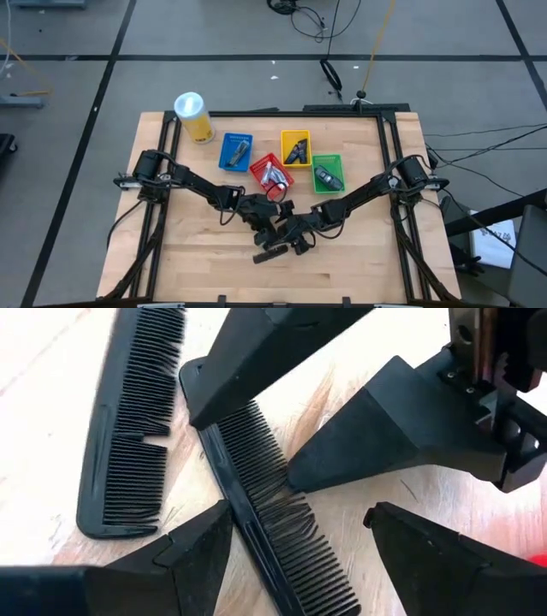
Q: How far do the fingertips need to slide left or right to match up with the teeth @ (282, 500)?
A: 0.7 centimetres to the left
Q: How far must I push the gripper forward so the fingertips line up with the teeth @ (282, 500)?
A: 0.9 centimetres
